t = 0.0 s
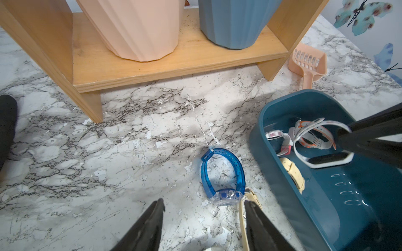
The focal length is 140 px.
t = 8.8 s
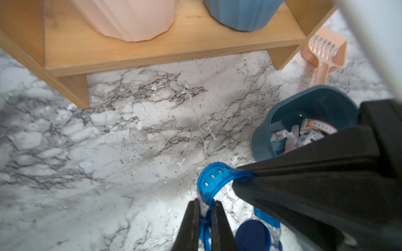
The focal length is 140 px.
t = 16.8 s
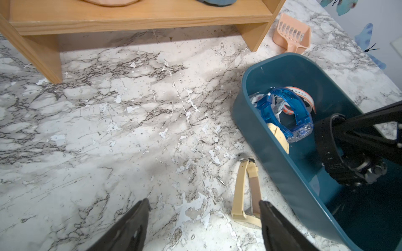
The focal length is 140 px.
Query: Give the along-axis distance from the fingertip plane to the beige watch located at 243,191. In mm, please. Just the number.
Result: 57
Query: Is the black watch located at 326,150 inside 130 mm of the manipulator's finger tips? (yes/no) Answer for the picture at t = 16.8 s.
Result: no
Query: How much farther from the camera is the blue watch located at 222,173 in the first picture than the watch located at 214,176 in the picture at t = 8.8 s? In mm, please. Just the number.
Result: 129
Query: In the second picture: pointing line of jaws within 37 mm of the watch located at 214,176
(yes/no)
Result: yes
